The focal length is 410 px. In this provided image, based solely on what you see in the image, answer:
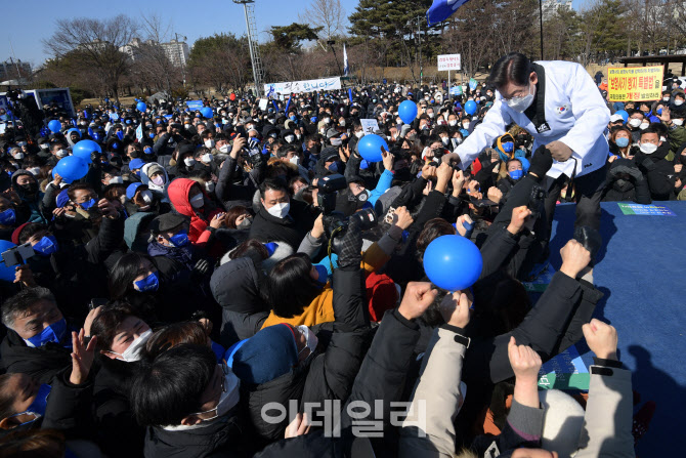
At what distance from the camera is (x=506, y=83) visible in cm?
277

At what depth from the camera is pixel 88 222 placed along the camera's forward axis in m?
4.59

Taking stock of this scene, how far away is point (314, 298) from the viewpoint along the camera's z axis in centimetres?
252

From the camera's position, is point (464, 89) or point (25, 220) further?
point (464, 89)

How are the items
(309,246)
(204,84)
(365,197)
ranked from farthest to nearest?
(204,84), (365,197), (309,246)

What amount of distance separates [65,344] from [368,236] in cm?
223

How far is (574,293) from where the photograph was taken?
193 centimetres

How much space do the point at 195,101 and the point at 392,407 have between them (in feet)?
76.7

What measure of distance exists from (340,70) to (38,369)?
148 ft

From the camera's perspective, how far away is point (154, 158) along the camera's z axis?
30.8 feet

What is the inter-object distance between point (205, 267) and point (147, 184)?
260 centimetres

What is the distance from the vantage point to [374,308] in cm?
272

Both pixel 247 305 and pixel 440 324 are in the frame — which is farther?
pixel 247 305

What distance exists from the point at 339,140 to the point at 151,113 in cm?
1932

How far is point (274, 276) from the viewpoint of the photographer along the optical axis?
2387mm

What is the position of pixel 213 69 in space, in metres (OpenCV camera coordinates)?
(-13.58, -16.74, 43.34)

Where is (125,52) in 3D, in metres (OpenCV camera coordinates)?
(-22.22, -17.98, 42.22)

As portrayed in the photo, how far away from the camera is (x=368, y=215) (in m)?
2.52

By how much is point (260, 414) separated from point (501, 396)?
1110 millimetres

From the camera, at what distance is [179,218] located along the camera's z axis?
3705 mm

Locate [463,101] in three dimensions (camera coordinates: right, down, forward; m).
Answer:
(5.71, -6.03, 19.62)

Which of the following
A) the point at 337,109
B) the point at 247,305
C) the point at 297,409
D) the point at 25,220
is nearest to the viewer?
the point at 297,409
